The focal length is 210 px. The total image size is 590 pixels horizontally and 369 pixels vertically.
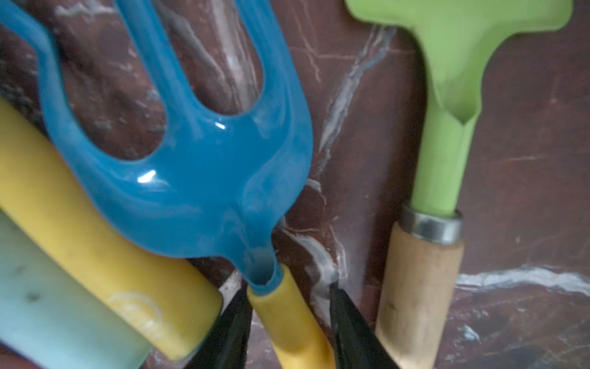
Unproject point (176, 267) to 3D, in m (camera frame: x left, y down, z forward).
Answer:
(0.041, 0.029, 0.076)

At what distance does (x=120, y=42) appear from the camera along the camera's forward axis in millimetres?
65

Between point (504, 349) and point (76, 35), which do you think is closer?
point (76, 35)

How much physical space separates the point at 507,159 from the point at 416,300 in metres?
0.065

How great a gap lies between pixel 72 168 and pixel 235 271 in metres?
0.066

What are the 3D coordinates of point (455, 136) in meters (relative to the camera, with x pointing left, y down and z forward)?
(-0.053, -0.013, 0.066)

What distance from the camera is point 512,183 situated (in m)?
0.088

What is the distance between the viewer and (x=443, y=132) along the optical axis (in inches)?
2.62

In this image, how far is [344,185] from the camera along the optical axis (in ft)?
0.276

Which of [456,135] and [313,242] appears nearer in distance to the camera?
[456,135]

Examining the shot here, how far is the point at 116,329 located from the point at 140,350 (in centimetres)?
1.1

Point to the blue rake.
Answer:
(191, 191)

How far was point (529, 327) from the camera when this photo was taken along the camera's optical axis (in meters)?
0.115

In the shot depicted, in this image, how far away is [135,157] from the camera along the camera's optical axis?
7.6 cm

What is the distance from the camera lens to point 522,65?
0.244ft

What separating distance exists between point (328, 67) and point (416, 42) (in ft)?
0.101

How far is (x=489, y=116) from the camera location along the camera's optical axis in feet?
0.260

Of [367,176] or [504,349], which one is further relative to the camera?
[504,349]
